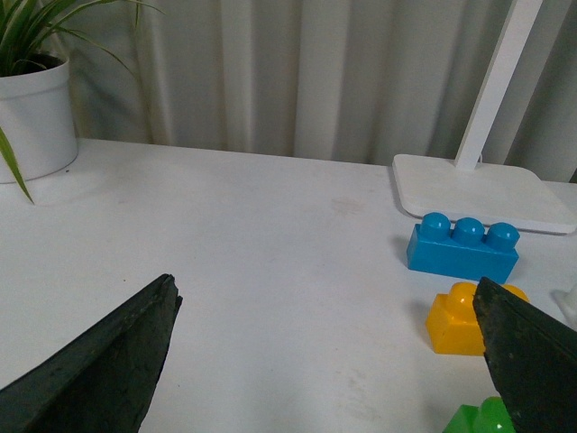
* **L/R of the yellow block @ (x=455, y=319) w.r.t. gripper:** right
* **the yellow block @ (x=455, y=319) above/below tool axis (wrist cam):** down 5.4 in
